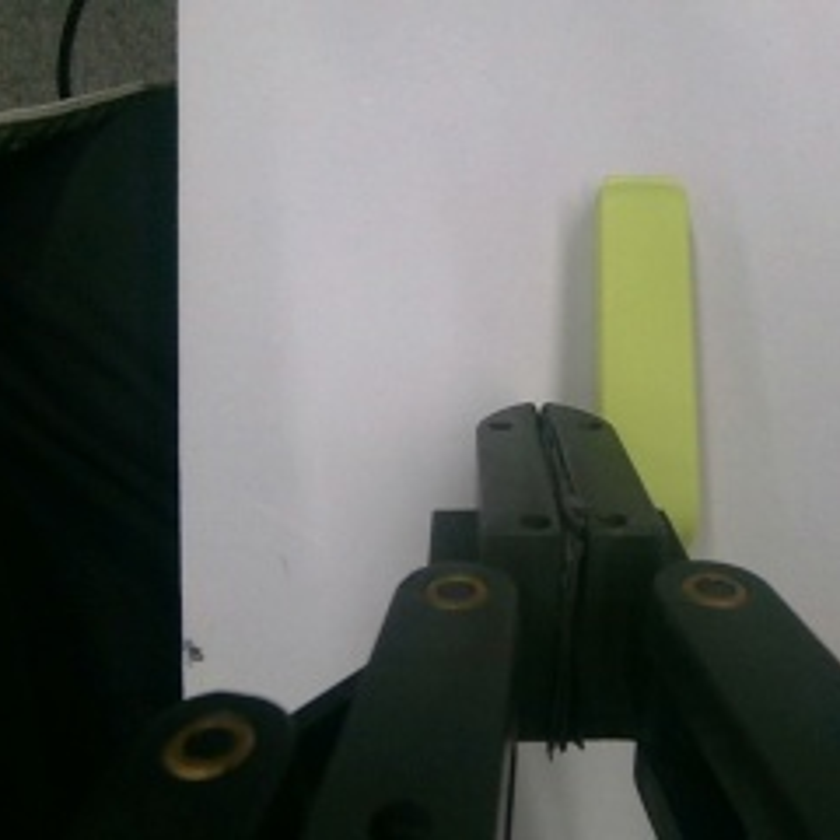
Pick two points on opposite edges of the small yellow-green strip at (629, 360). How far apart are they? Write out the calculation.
Physical size ~ 1.4 cm
Opposite edges: (595, 362), (693, 359)
Size in pixels = sqrt((693 - 595)**2 + (362 - 359)**2) = 98 px
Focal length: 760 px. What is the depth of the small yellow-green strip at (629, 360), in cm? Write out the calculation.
Depth = focal length * physical size / size in pixels = 760 * 1.4 / 98 = 10.9 cm
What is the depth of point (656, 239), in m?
0.112
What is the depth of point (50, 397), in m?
0.219
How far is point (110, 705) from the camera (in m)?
0.192
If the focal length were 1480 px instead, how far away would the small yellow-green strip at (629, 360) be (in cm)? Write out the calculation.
Depth = focal length * physical size / size in pixels = 1480 * 1.4 / 98 = 21.1 cm
